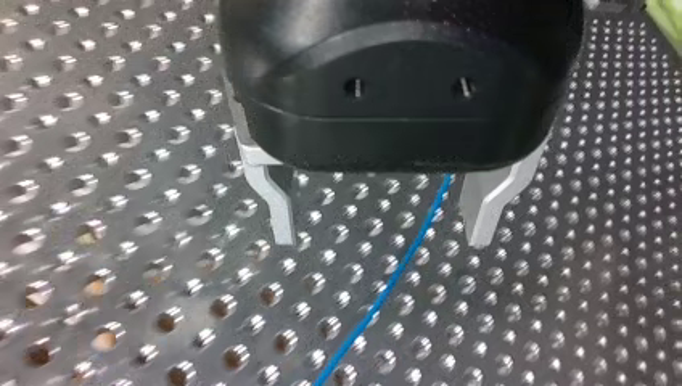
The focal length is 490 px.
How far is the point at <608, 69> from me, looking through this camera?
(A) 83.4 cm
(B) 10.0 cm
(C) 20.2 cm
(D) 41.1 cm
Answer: D
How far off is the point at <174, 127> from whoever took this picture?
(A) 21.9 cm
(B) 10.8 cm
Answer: A
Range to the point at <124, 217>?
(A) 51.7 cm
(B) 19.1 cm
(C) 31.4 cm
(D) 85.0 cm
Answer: B
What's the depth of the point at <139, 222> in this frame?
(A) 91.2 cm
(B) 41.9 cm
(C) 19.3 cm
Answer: C
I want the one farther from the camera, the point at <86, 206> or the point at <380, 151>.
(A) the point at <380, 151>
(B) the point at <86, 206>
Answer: B
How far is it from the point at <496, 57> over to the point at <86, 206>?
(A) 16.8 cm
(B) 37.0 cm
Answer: A
